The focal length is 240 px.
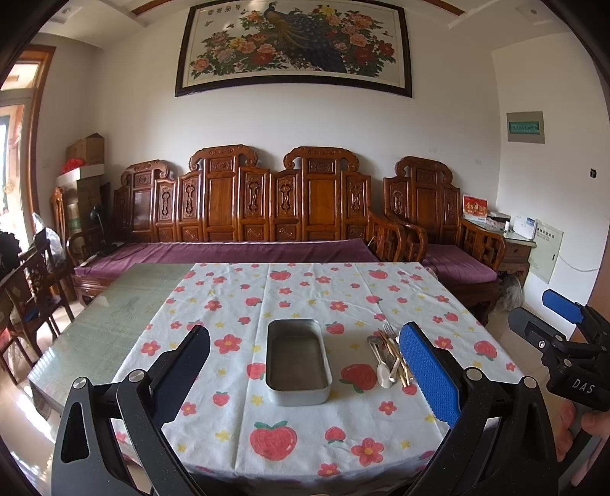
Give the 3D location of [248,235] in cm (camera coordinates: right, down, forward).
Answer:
(-38.7, -16.9, 158.9)

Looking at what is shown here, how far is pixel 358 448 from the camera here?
11.49 inches

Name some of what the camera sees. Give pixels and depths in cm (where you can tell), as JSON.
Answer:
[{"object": "armchair", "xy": [450, 237], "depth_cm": 160.6}, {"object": "strawberry-print tablecloth", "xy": [305, 298], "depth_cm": 74.1}, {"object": "bare glass tabletop", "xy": [103, 324]}, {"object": "empty metal tray", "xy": [298, 363], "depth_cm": 48.8}, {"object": "carved wooden sofa", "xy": [267, 214], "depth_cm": 156.3}]

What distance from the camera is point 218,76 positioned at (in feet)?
4.10

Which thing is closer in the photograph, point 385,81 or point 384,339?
point 384,339

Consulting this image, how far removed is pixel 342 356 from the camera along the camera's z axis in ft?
1.67

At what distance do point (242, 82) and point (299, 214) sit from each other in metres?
1.09

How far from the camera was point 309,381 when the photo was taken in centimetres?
43.9

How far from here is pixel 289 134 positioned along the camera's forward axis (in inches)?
58.10

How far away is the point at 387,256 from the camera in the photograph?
1.22 meters

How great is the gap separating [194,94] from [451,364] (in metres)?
1.99

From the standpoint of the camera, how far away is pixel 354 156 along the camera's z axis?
58.93 inches

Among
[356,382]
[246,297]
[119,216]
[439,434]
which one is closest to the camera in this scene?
[439,434]

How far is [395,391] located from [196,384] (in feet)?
1.36

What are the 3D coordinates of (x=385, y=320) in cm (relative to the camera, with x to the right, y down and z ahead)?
(23.2, 17.4, 63.2)

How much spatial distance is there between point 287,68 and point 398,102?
2.807 feet

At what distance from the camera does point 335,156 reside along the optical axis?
1.50m

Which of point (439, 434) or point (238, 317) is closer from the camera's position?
point (439, 434)
